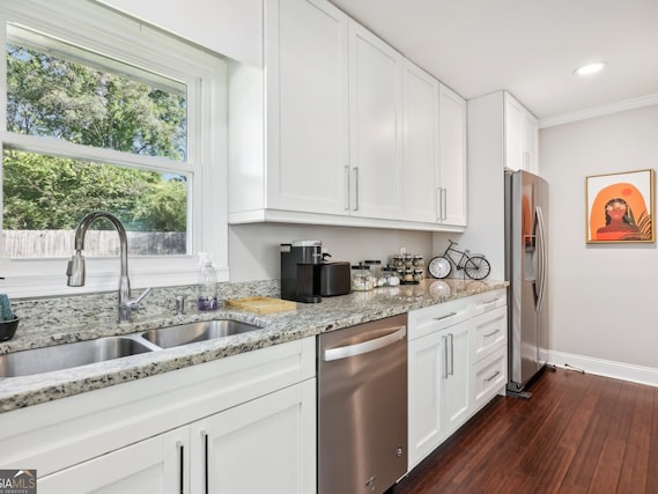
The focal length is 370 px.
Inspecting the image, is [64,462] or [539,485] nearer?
[64,462]

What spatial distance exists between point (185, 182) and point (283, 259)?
0.63 metres

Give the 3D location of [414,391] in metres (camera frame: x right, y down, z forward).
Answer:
(0.43, 0.72, 1.82)

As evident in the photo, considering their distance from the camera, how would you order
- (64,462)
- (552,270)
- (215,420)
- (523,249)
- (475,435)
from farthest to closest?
1. (552,270)
2. (523,249)
3. (475,435)
4. (215,420)
5. (64,462)

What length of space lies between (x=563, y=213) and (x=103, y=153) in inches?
148

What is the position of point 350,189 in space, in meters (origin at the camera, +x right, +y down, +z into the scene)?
(0.12, -0.32, 2.01)

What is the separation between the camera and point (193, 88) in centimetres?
178

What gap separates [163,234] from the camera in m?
1.69

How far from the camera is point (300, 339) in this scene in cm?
130

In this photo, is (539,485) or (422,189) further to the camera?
(422,189)

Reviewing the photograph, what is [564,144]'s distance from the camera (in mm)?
3521

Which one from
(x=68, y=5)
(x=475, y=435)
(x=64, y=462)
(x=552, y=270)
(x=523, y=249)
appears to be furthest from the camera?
(x=552, y=270)

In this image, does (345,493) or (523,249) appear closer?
(345,493)

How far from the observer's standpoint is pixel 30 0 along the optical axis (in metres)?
1.31

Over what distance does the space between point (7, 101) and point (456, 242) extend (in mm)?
2993

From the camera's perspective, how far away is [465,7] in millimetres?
1912

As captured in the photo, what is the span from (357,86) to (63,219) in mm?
1551

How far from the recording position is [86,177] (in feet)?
4.81

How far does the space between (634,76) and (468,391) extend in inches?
102

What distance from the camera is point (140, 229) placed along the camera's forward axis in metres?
1.62

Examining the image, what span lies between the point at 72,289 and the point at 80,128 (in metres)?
0.62

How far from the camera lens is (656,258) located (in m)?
3.06

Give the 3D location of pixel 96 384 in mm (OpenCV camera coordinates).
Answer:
(-521, 308, 832)
